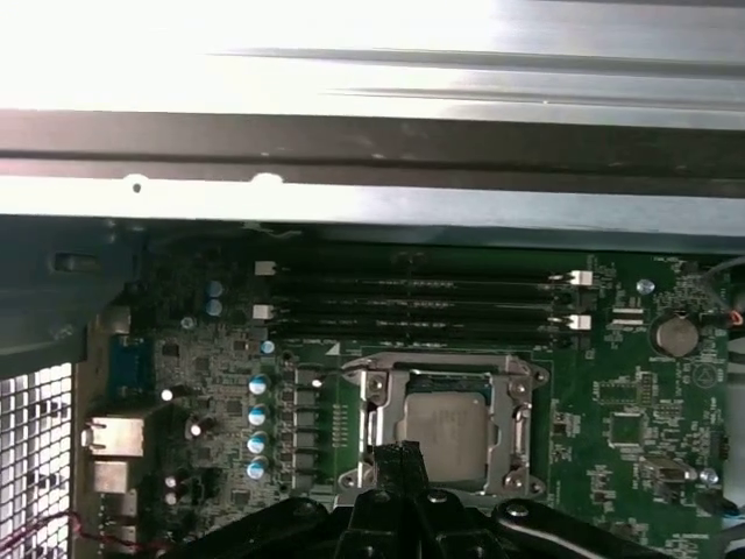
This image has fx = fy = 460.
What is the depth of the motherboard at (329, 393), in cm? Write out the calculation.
Real span ≈ 30.3 cm
Endpoints: (114, 385), (723, 408)
Span in the image = √((723 − 114)² + (408 − 385)²) = 609 px
Distance = focal length × real span / span in the image = 460 × 30.3 / 609 = 22.9 cm
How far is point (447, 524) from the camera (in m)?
0.10
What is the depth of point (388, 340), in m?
0.23
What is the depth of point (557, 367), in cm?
23.1
